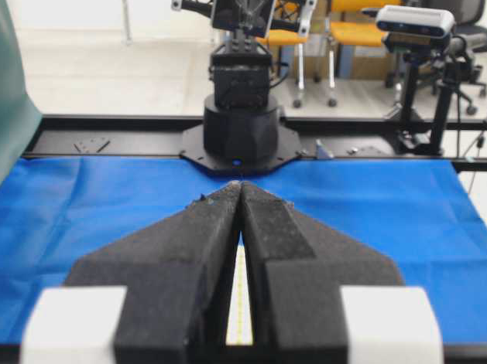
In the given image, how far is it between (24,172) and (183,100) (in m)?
2.273

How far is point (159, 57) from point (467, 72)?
3209 mm

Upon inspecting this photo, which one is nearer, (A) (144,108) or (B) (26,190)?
(B) (26,190)

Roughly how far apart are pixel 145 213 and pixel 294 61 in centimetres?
268.2

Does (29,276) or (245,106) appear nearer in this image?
(29,276)

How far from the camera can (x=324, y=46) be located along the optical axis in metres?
3.153

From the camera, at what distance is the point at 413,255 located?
4.16 inches

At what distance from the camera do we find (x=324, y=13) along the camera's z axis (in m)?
3.045

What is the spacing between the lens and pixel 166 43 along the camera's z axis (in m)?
4.051

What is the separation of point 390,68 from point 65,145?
282.5 cm

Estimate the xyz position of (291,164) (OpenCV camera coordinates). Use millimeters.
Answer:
(77, -27, 792)

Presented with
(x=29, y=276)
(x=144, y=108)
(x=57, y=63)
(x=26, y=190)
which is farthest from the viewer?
(x=57, y=63)

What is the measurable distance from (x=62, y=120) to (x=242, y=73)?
0.390 m

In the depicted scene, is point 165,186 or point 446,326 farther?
point 165,186

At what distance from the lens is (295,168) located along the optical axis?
0.783 metres

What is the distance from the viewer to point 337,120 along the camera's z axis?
92.6cm

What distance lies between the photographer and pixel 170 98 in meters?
3.017

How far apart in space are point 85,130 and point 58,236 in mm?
836

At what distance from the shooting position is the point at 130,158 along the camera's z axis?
0.803 meters

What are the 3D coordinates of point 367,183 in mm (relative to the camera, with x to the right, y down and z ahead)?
(189, 2, 752)

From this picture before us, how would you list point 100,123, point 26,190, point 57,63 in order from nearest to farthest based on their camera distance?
point 26,190 < point 100,123 < point 57,63

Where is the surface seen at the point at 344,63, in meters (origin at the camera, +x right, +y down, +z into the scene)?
(0.671, -0.785, 3.264)

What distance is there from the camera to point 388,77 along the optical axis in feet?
10.598
